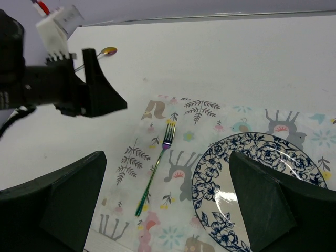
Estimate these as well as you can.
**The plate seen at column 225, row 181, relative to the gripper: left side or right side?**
right

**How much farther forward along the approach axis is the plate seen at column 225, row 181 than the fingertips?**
Approximately 9.3 centimeters.

